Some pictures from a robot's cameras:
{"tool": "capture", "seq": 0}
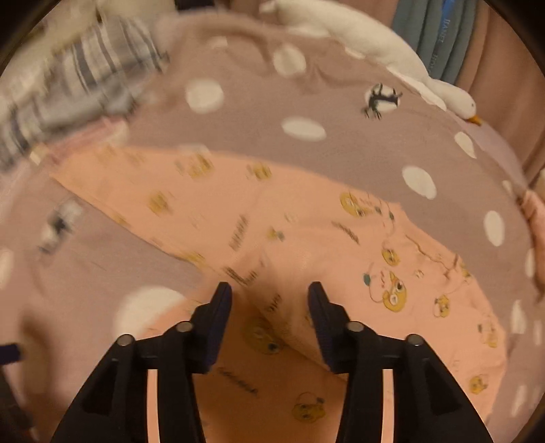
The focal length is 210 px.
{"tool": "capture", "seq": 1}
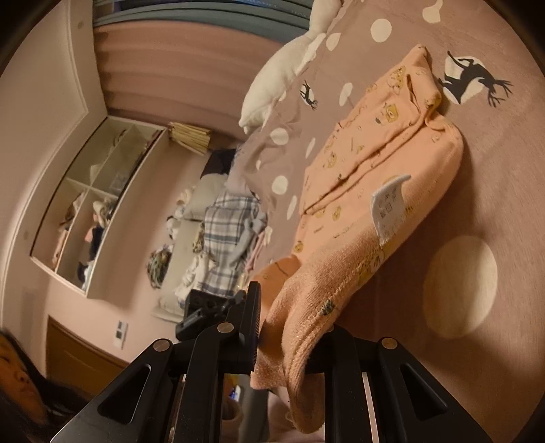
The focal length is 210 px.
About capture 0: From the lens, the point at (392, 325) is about 15.3 cm away.
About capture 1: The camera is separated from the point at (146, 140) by 162.8 cm.
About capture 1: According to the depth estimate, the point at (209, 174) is 165.4 cm from the camera.
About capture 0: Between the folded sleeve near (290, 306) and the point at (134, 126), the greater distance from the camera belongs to the point at (134, 126).
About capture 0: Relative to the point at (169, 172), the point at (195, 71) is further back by 9.3 cm.
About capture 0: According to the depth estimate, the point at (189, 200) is 21.2 cm from the camera.
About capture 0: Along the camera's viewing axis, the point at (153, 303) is 15.2 cm out.
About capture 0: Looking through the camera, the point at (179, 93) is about 32.0 cm away.
